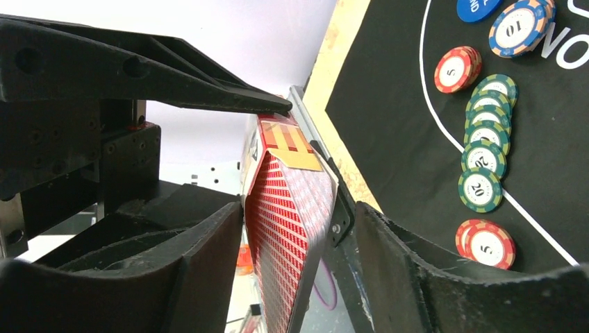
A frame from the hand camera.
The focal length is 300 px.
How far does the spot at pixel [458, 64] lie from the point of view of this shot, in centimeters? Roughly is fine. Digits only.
27
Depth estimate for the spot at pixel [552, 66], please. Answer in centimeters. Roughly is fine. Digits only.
22
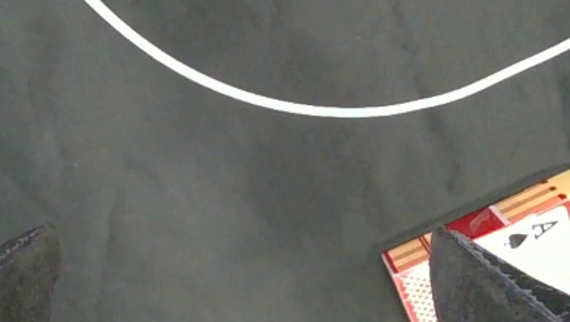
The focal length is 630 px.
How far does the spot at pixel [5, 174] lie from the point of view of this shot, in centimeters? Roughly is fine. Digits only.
28
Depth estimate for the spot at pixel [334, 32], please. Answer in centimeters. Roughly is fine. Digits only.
27
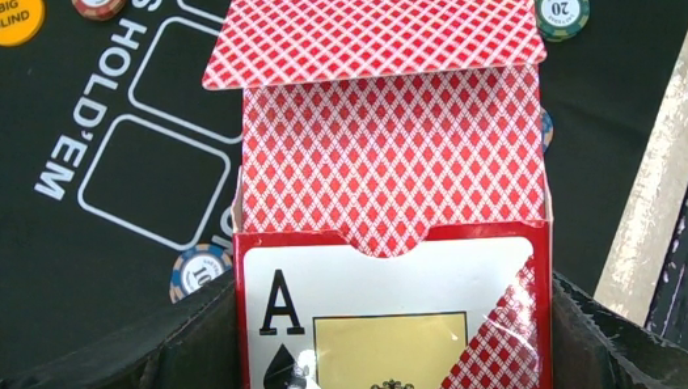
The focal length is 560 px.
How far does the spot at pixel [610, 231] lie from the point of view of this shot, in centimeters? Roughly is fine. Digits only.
34
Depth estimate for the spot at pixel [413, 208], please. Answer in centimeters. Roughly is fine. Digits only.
11
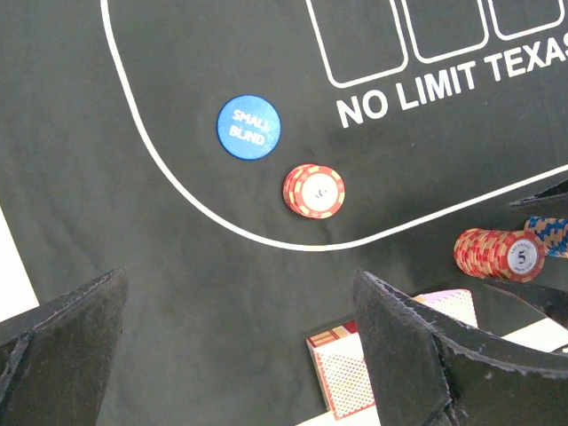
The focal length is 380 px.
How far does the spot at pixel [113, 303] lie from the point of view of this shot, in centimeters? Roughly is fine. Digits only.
13
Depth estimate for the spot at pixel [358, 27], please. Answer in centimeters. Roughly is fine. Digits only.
31
